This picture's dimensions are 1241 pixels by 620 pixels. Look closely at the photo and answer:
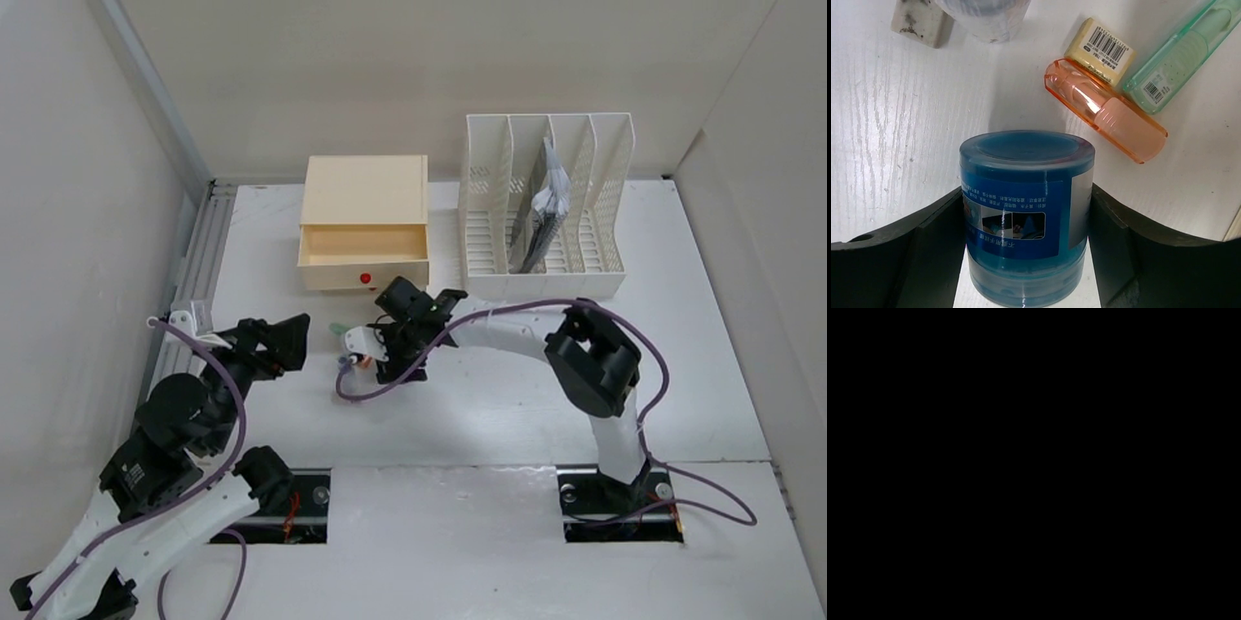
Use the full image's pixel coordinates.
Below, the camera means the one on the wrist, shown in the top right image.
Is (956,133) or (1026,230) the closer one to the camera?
(1026,230)

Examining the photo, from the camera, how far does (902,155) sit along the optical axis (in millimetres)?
148

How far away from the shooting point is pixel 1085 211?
0.11 m

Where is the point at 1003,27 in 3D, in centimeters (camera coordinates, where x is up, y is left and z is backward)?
(4.6, 1.2, -9.1)

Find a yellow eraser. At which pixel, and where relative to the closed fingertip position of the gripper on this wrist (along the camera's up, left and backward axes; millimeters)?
(1100, 43), offset (78, -38, 17)

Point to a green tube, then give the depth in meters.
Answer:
(1186, 54), 0.140 meters

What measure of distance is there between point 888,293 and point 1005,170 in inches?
1.92

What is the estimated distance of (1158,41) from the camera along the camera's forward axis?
0.15 meters

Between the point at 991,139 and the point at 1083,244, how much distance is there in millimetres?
68

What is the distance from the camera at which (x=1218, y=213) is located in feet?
0.64

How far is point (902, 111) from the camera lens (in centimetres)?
14.0

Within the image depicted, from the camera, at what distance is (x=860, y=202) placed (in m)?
0.15

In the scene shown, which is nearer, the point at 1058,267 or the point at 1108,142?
the point at 1058,267

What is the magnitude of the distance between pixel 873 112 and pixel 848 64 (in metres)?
0.03

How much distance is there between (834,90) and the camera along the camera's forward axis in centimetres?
13.2

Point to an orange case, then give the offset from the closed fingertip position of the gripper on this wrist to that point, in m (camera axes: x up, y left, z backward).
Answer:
(1106, 109), offset (0.045, -0.044, 0.006)

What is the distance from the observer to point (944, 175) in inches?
6.11

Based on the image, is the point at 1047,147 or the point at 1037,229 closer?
the point at 1037,229

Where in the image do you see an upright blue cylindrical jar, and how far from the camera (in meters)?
(1024,212), 0.095 meters

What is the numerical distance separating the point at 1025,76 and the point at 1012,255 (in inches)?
3.73

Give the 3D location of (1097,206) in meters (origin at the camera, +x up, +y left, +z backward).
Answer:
(-0.022, -0.027, -0.111)
